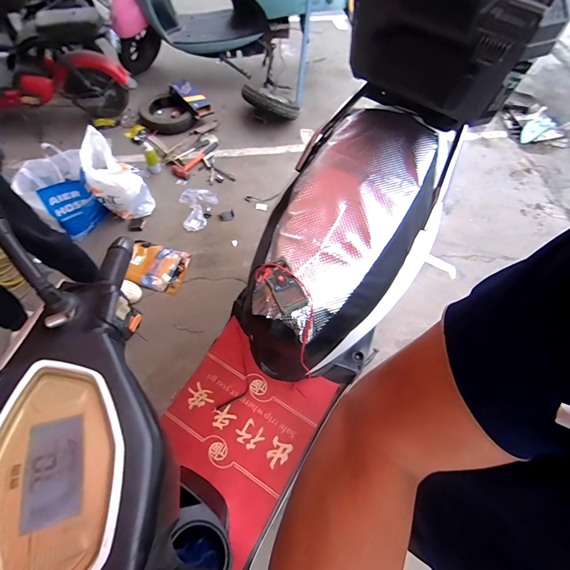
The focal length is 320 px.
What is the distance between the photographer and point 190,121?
72.63 inches

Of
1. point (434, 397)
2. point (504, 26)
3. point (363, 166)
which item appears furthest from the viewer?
point (363, 166)

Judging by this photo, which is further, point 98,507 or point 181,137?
point 181,137

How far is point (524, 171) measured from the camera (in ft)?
5.586

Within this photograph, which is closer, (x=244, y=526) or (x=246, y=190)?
(x=244, y=526)

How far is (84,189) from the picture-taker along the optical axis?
4.440 ft

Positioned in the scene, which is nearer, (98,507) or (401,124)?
(98,507)

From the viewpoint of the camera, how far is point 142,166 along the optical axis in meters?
1.771

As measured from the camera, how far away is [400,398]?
0.691ft

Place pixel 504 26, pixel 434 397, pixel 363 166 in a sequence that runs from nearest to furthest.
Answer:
pixel 434 397
pixel 504 26
pixel 363 166

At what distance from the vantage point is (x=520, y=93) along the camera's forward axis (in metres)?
1.950

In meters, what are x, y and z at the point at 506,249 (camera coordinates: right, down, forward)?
(1.066, -0.169, 1.534)

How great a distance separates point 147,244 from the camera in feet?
4.999

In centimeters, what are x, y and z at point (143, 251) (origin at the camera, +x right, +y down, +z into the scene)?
(-66.5, -15.7, 149.9)

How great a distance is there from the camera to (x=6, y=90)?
59.09 inches

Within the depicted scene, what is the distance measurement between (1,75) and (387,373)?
2.191 metres

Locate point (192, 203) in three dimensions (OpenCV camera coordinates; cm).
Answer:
(-47.9, -42.2, 165.7)

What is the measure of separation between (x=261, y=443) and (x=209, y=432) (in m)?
0.144

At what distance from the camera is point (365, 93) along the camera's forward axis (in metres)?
0.840

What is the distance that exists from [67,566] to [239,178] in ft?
5.726

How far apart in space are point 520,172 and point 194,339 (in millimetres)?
1882

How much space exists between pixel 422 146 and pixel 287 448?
83.3 cm

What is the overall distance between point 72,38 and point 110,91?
0.261 metres
